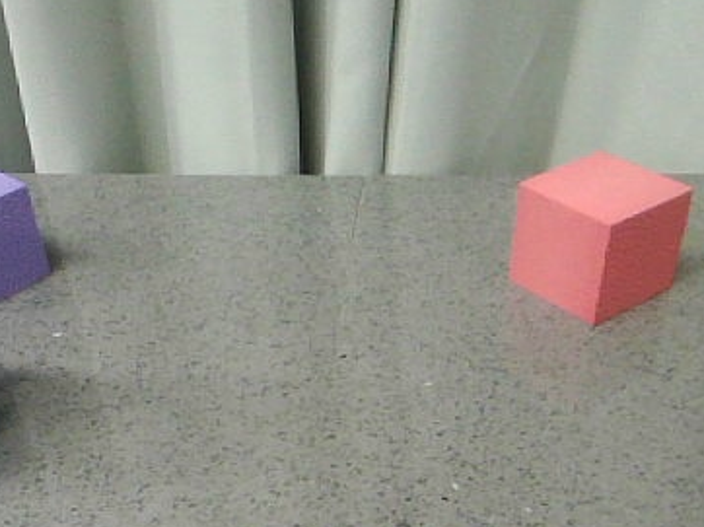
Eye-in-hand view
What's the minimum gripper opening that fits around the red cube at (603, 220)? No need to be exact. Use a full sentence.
The real-world width of the red cube at (603, 220) is close to 8 cm.
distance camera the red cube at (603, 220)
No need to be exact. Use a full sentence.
The z-distance from the camera to the red cube at (603, 220) is 47 cm.
